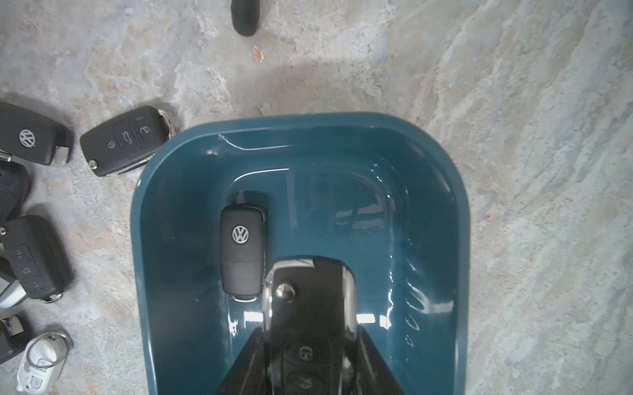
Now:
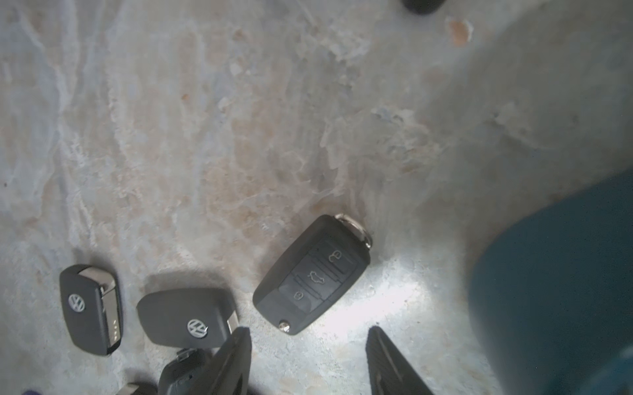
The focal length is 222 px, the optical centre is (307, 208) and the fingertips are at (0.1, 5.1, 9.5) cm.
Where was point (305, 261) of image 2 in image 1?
[124, 123]
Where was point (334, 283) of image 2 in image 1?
[137, 147]
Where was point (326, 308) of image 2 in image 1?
[126, 163]
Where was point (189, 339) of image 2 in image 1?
[16, 144]
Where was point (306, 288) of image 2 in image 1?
[118, 142]
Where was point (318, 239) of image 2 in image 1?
[139, 114]
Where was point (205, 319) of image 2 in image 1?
[37, 136]
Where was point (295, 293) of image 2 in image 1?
[110, 142]
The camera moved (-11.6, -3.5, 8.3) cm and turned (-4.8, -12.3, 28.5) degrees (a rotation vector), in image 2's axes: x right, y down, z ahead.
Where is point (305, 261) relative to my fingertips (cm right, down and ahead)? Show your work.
In image 1: (124, 123)
Lens distortion: small
With the camera's turn undone = (124, 123) rotated by (4.8, 12.3, -28.5) degrees = (170, 192)
Shift in x = 170 - 305 = -135 px
Pixels from centre = 170 - 307 = -137 px
Depth = (focal length · move right - pixels from centre · move ahead) / shift = (222 · (-11.6) - (-137) · 8.3) / (-135) = (-2575.2 - (-1137.1)) / (-135) = -1438.1 / (-135) = 10.7 cm
Right of the camera ≈ -0.1 cm
Down from the camera ≈ 2.4 cm
From the fingertips = (right, down, depth) - fingertips = (-0.1, 2.4, 10.7) - (0.1, 5.1, 9.5) = (-0.2, -2.7, 1.2) cm
Would the fingertips close on that exact spot? no
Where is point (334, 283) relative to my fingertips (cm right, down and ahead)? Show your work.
In image 1: (137, 147)
Lens distortion: small
With the camera's turn undone = (137, 147) rotated by (4.8, 12.3, -28.5) degrees = (189, 205)
Shift in x = 189 - 334 = -145 px
Pixels from centre = 189 - 307 = -118 px
Depth = (focal length · move right - pixels from centre · move ahead) / shift = (222 · (-11.6) - (-118) · 8.3) / (-145) = (-2575.2 - (-979.4)) / (-145) = -1595.8 / (-145) = 11.0 cm
Right of the camera ≈ 1.3 cm
Down from the camera ≈ 3.4 cm
From the fingertips = (right, down, depth) - fingertips = (1.3, 3.4, 11.0) - (0.1, 5.1, 9.5) = (1.2, -1.7, 1.5) cm
Would the fingertips close on that exact spot? no
